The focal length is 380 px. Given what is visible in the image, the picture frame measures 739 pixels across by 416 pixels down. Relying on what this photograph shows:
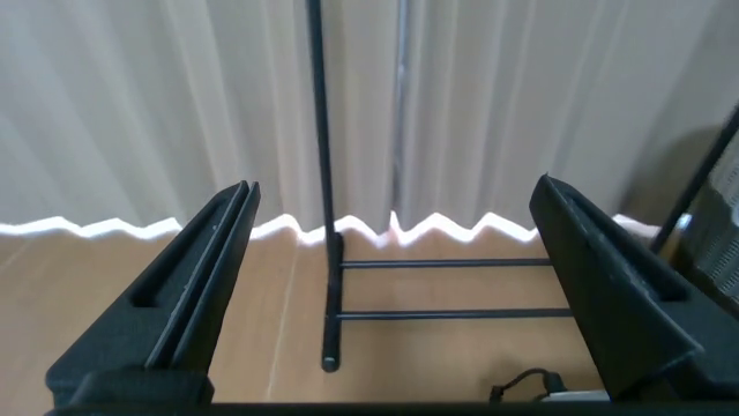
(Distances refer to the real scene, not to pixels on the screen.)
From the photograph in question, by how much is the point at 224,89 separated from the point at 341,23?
0.315 meters

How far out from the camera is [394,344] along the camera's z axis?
0.872 meters

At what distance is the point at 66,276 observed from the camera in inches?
42.33

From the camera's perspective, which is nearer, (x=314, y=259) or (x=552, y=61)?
(x=552, y=61)

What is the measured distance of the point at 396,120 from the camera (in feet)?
3.026

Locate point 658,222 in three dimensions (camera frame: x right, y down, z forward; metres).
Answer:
(0.851, 0.054, 1.093)

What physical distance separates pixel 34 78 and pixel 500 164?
1.218 metres

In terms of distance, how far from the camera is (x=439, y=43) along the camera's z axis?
2.769 ft

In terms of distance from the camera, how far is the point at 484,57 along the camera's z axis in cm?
82.8

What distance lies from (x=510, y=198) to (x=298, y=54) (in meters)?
0.702

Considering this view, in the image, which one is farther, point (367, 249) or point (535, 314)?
point (367, 249)

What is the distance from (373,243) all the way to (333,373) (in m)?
0.413

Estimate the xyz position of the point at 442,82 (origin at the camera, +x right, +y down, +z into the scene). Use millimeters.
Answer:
(181, -291, 907)

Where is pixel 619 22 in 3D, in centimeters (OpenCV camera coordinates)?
(56.1, -40.2, 83.6)

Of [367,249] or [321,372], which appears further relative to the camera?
[367,249]

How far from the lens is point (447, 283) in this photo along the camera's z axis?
100.4 cm

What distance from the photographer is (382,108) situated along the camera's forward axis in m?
0.899

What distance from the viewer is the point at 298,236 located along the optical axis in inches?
45.28

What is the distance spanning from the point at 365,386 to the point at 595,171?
827 millimetres

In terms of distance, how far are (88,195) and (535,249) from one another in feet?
4.444

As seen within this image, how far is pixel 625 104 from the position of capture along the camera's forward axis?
915 millimetres
